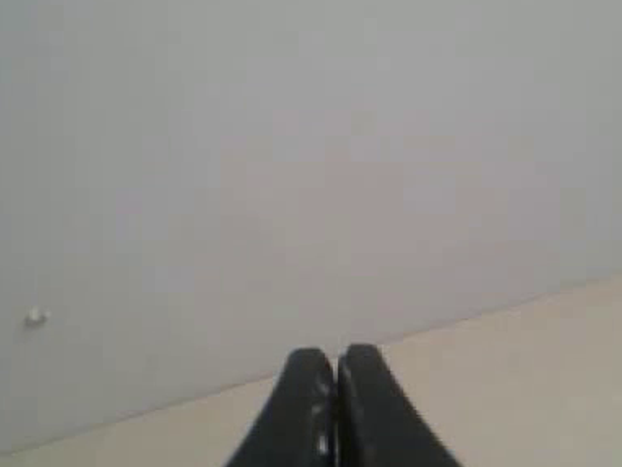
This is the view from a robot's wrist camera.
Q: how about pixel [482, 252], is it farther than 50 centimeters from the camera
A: yes
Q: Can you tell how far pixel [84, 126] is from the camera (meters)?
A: 0.697 meters
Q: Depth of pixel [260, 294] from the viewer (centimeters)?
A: 73.4 centimeters
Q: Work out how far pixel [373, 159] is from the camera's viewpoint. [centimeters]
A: 66.8 centimeters
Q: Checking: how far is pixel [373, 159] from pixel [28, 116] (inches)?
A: 11.9 inches
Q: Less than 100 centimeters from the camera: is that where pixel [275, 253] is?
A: yes
